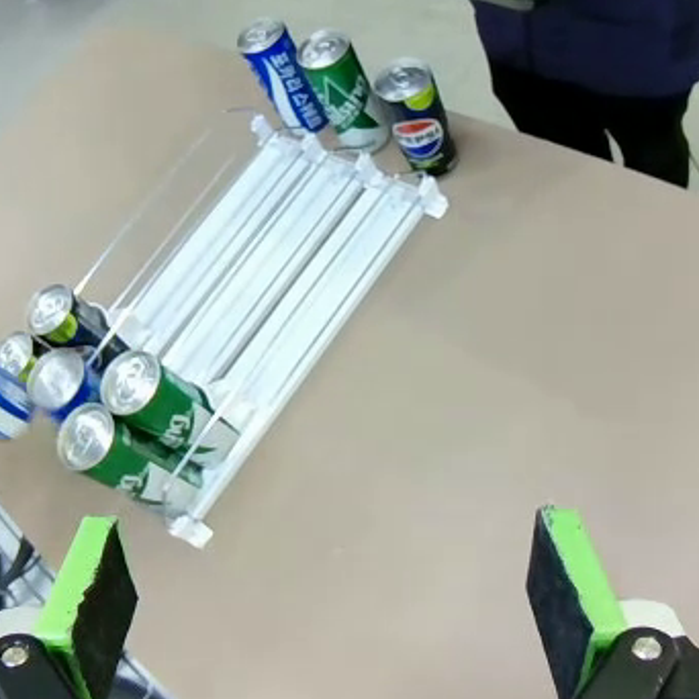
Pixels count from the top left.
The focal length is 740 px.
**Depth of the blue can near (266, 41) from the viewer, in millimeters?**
684 mm

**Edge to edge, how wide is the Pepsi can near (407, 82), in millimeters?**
47 mm

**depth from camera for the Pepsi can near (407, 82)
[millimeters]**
613 mm

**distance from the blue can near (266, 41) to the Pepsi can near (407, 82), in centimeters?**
16.0 cm

